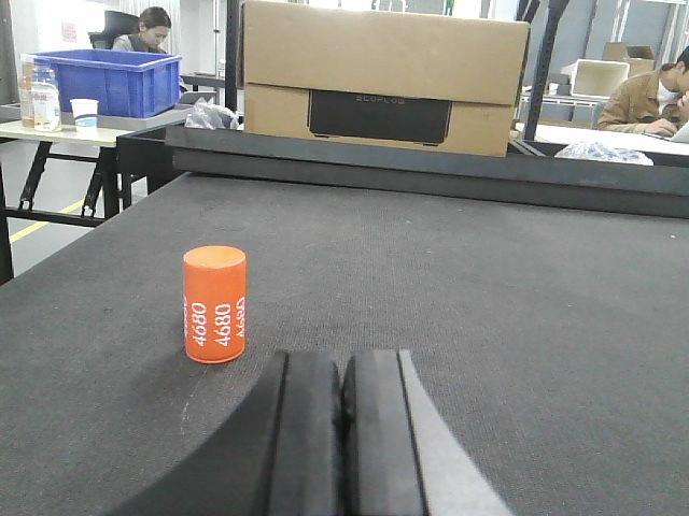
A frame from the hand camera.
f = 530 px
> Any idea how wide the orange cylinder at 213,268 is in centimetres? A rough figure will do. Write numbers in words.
four centimetres
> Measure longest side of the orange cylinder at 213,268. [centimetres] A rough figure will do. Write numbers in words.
nine centimetres
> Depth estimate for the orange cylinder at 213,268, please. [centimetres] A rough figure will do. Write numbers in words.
thirty-seven centimetres
